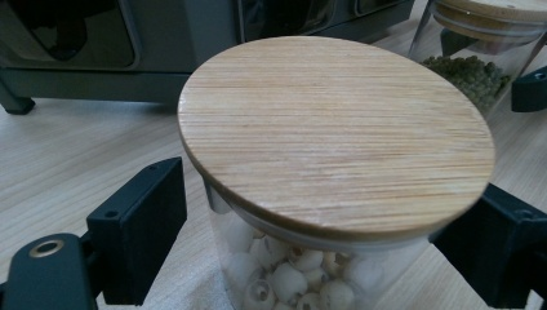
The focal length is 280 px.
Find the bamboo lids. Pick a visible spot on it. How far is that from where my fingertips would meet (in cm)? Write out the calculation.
Where the fingertips would meet: at (296, 174), depth ≈ 11.4 cm
Bamboo lids: at (336, 129), depth ≈ 7.4 cm
Ahead = object depth − fingertip depth = 7.4 − 11.4 = -4.0 cm
Right of the fingertips ≈ 0.7 cm
Down from the fingertips ≈ -1.4 cm
Straight-line distance = √(ahead² + right² + down²) = √((-4.0)² + 0.7² + (-1.4)²) = 4.3 cm
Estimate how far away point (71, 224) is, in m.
0.168
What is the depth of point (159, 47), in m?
0.200
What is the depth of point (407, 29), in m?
0.428
